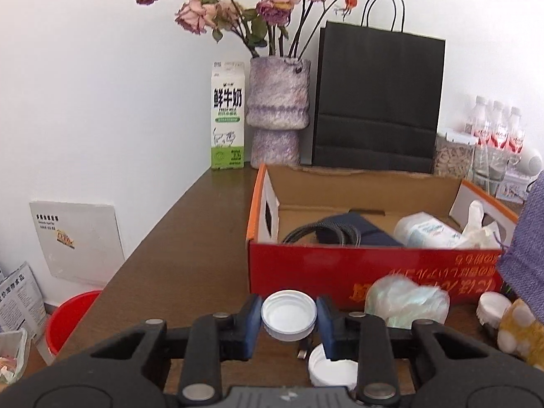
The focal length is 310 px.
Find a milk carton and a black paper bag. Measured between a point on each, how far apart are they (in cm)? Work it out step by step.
Milk carton: pixel (228, 129), depth ≈ 62.4 cm
Black paper bag: pixel (377, 102), depth ≈ 57.2 cm
Offset in the image plane ≈ 31.0 cm
Depth offset = 62.4 − 57.2 = 5.2 cm
Straight-line distance = √(offset in the image plane² + depth offset²) = √(31.0² + 5.2²) = 31.4 cm
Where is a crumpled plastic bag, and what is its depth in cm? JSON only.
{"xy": [406, 301], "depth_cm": 20.8}
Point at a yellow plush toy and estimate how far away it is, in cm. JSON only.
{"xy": [541, 344], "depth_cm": 17.3}
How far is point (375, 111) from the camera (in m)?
0.58
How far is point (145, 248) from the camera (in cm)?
35.1
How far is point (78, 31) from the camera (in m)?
0.59
